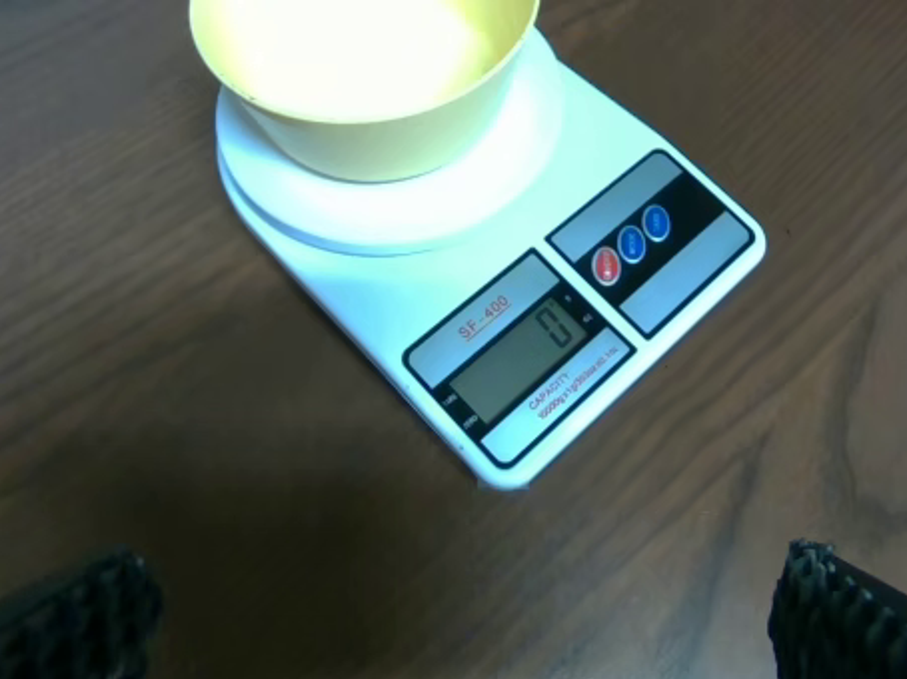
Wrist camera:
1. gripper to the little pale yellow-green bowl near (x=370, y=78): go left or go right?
left
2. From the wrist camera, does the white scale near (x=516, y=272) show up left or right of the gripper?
right
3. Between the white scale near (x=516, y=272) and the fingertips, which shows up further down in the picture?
the fingertips
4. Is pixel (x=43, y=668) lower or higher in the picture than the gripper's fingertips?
lower
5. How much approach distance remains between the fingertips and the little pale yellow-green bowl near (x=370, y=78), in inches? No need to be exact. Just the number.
8
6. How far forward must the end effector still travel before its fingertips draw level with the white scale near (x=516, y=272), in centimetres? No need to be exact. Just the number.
16
